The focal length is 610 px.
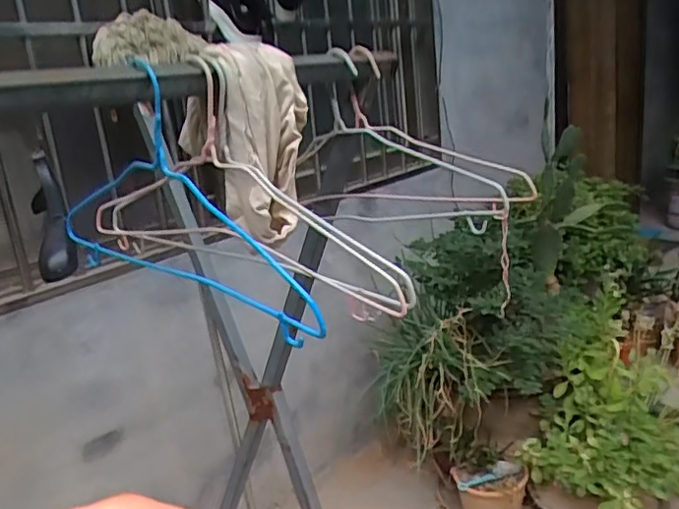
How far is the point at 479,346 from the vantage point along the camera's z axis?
1.780m

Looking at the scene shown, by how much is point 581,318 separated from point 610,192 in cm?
81.4

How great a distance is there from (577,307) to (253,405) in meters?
1.210

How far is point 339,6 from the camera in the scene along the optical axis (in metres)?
1.810

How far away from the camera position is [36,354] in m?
1.261

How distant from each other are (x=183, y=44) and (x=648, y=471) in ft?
5.005

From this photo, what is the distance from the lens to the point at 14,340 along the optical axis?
4.014 feet

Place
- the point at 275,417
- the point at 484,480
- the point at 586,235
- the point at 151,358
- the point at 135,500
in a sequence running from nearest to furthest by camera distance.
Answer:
1. the point at 135,500
2. the point at 275,417
3. the point at 151,358
4. the point at 484,480
5. the point at 586,235

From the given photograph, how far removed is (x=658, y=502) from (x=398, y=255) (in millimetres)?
951

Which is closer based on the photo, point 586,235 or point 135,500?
point 135,500

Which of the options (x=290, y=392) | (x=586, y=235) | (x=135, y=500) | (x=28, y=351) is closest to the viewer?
(x=135, y=500)

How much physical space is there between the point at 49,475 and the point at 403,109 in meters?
1.490

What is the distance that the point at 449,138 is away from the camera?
2538 mm

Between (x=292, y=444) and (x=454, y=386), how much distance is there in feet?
2.336

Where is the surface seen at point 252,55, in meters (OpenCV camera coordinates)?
(-0.087, -0.199, 0.609)

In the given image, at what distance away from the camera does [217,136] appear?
61.1 cm

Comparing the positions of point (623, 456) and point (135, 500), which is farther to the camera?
point (623, 456)

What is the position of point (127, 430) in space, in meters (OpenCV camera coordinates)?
(-0.508, 0.423, 1.464)

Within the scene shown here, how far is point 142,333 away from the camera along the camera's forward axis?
1.386 metres

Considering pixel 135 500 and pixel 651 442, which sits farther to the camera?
pixel 651 442

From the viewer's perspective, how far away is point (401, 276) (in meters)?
0.524

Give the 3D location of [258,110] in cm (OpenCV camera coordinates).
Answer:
(-8.1, -14.4, 61.1)

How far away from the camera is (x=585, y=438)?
1.686 m
